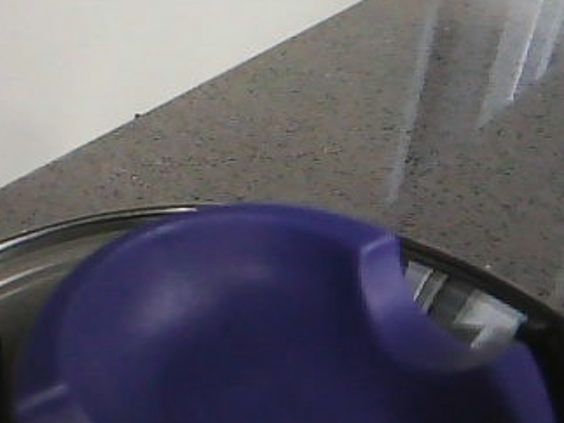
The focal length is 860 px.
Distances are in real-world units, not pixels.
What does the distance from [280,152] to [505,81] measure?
18.3 cm

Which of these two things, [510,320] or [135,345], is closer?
[135,345]

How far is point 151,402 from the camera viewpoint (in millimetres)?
101

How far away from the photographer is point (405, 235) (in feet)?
1.416

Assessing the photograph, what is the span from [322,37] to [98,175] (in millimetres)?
217

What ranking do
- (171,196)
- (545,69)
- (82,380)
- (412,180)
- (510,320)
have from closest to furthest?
(82,380)
(510,320)
(171,196)
(412,180)
(545,69)

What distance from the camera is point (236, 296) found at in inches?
4.38

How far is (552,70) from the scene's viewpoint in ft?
1.926

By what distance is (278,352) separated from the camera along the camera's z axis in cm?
10.8

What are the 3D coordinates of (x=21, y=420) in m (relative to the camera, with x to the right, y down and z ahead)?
(-0.027, 0.021, 0.090)

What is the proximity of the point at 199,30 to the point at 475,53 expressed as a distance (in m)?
0.208

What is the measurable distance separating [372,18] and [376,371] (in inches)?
21.16

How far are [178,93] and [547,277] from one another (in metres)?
0.230

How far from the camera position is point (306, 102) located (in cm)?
51.7

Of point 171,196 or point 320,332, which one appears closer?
point 320,332

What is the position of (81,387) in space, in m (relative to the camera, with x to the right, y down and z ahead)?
(-0.022, 0.019, 0.097)

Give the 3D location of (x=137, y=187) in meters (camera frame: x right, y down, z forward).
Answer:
(-0.073, -0.012, 0.433)

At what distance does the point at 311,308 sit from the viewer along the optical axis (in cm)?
11.0

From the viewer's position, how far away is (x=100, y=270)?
10.7 cm

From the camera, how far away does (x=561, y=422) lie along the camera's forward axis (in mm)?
95

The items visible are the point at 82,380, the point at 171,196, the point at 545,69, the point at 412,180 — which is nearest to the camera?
the point at 82,380

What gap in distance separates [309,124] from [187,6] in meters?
0.098

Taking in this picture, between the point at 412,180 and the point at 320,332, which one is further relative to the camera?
the point at 412,180
